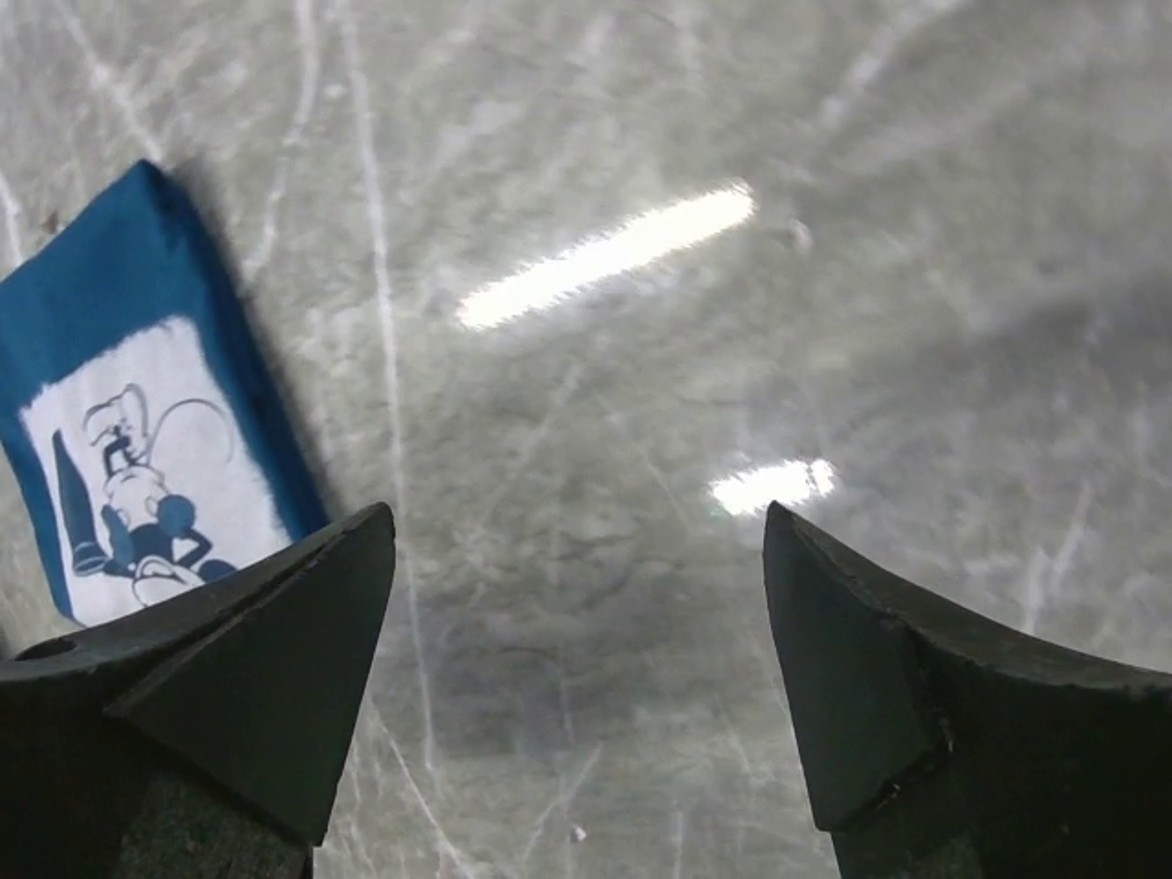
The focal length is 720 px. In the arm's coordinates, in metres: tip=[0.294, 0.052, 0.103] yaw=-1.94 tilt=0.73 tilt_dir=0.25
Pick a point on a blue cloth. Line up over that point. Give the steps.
Blue cloth: at (149, 440)
Spot straight below the gripper: (721, 417)
Offset right in the image ≈ -0.259 m
Offset up in the image ≈ -0.036 m
Image right, in the arm's axes = (cos(yaw), sin(yaw)) = (cos(-1.94), sin(-1.94)) = (-0.361, -0.933)
Image up, in the arm's axes = (-sin(yaw), cos(yaw)) = (0.933, -0.361)
Move = offset right × image right + offset up × image up = -0.259 × (-0.361, -0.933) + (-0.036) × (0.933, -0.361) = (0.060, 0.255) m
Goal = tip + move = (0.294, 0.052) + (0.060, 0.255) = (0.354, 0.307) m
Distance to move = √(0.060² + 0.255²) = 0.262 m
Lined up to begin with (within 0.02 m)? 0.262 ≥ 0.02, so no
